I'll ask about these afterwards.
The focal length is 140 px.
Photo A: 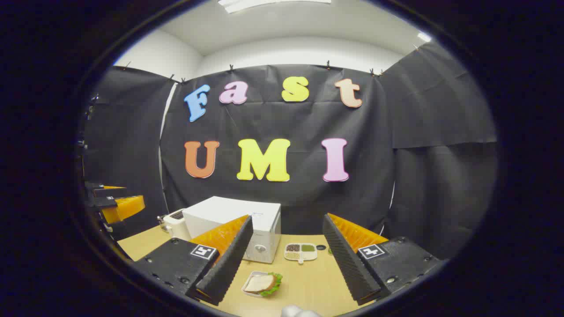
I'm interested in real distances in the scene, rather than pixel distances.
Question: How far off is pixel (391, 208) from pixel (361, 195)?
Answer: 0.308 m

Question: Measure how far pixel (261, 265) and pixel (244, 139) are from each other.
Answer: 0.841 m

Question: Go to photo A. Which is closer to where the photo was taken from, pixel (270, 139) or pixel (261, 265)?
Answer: Pixel (261, 265)

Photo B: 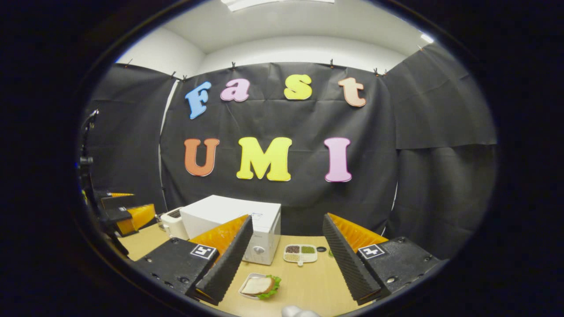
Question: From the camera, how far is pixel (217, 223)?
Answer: 0.430 m

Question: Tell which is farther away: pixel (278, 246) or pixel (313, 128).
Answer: Pixel (313, 128)

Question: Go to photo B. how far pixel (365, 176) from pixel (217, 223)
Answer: 0.865 m

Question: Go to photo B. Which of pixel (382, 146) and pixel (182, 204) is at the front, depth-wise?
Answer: Pixel (382, 146)

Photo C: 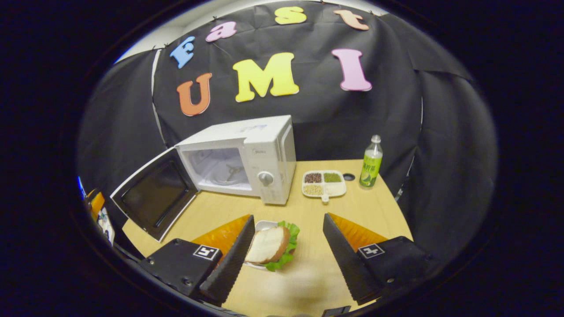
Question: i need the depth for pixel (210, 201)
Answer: 0.482 m

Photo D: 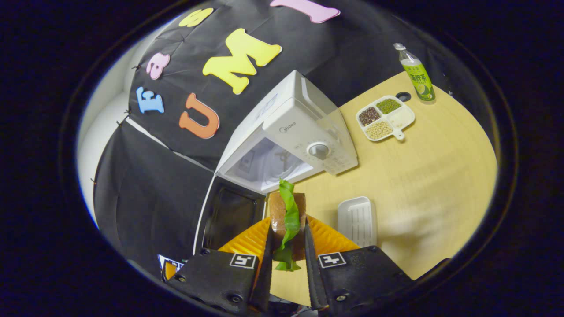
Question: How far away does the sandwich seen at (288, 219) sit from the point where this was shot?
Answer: 0.111 m

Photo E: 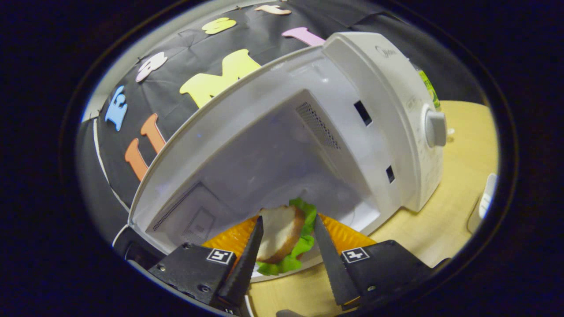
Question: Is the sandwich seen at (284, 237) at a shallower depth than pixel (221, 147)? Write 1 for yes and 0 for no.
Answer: 0

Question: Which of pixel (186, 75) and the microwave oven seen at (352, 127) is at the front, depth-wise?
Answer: The microwave oven seen at (352, 127)

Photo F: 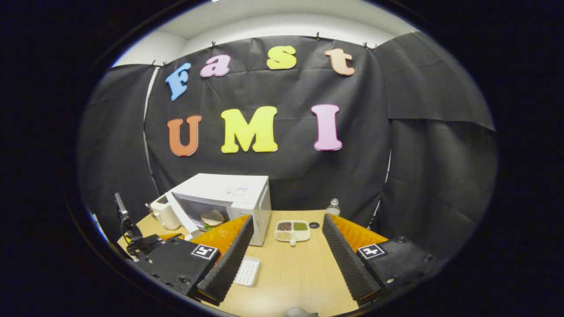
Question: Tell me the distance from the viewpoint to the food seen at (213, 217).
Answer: 0.563 m

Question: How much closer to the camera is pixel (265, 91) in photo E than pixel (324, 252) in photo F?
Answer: 0.347 m

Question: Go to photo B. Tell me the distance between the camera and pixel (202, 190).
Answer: 0.901 m

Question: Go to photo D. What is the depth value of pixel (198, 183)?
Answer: 0.901 m

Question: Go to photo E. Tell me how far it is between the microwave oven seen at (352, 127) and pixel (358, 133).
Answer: 0.007 m

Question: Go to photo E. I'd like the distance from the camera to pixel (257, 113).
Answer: 0.077 m

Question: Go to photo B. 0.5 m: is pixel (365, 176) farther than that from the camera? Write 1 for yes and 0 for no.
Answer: 1

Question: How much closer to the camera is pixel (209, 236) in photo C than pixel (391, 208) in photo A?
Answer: 0.669 m

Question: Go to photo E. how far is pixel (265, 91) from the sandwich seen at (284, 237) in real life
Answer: 0.127 m

